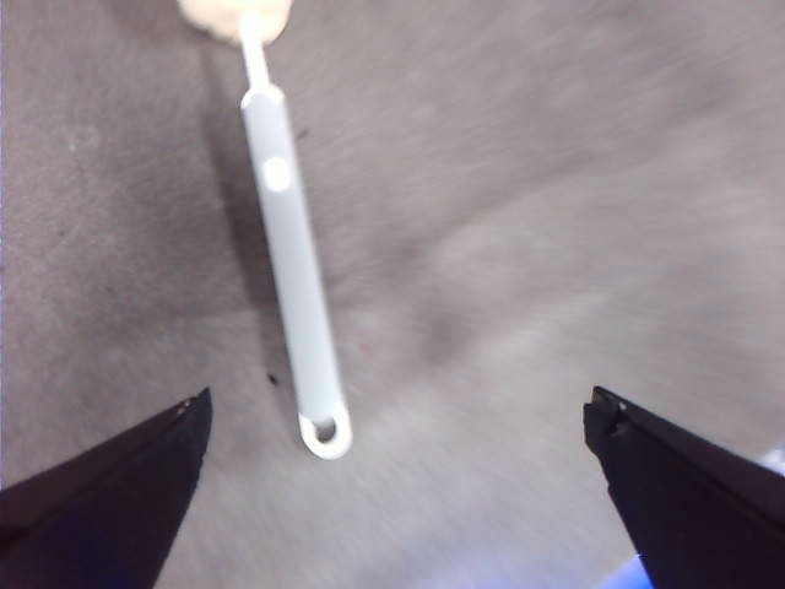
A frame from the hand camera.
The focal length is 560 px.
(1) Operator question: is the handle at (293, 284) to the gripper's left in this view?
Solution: yes
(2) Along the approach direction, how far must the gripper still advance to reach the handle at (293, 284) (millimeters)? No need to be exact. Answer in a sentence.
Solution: The handle at (293, 284) is 121mm ahead.
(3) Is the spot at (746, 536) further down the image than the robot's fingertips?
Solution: Yes.
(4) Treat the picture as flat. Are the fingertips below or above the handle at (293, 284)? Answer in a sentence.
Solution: In the picture, the fingertips are below the handle at (293, 284).
